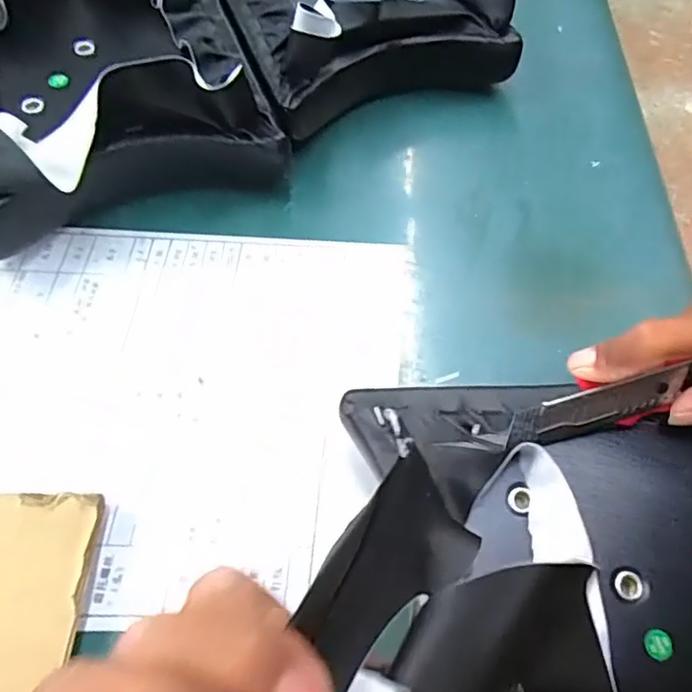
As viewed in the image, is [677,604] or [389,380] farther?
[389,380]

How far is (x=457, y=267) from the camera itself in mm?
364

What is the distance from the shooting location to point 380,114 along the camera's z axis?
42.2cm

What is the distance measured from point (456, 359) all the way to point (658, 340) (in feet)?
0.446

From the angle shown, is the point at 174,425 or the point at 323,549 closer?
the point at 323,549

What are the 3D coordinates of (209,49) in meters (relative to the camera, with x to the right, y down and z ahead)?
(-0.081, -0.185, 0.384)

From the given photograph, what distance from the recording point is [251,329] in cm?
35.3

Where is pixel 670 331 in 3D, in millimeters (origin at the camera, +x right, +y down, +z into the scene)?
(122, -5, 210)

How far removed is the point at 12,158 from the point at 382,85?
22.8 cm

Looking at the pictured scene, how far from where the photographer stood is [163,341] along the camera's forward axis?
0.352m

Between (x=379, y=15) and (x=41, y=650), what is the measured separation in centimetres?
37.1

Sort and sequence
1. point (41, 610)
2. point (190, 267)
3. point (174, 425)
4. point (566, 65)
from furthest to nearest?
1. point (566, 65)
2. point (190, 267)
3. point (174, 425)
4. point (41, 610)

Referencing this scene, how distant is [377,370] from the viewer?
33.4 centimetres

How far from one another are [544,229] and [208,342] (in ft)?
0.705

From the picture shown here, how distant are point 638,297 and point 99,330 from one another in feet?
1.014

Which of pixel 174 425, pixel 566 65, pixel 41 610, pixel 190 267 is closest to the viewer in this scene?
pixel 41 610

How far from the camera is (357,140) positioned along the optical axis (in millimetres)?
410

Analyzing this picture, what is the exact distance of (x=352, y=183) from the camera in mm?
391

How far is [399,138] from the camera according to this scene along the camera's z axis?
1.336ft

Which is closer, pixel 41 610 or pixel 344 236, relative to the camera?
pixel 41 610

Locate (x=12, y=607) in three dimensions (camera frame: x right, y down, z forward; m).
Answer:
(-0.129, 0.103, 0.281)

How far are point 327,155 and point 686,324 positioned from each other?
268 mm

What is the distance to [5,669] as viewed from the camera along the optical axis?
10.68 inches
